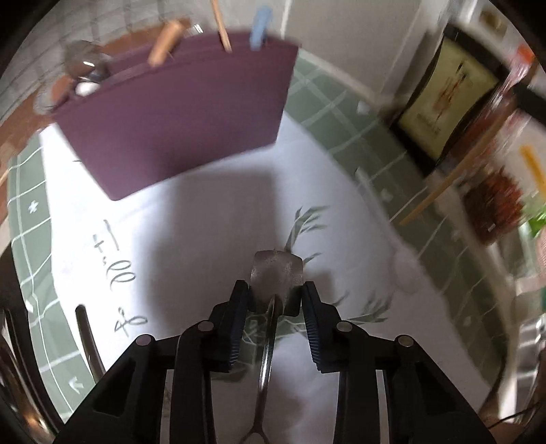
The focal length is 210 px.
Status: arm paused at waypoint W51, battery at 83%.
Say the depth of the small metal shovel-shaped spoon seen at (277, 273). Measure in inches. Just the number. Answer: 4.8
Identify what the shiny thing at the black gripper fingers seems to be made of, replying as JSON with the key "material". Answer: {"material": "metal"}
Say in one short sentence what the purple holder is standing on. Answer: The purple holder is standing on a patterned tablecloth.
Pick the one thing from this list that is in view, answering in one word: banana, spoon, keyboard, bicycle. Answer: Spoon
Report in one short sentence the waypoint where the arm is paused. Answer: The arm is paused at waypoint W51.
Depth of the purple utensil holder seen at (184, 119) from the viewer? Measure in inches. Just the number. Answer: 4.8
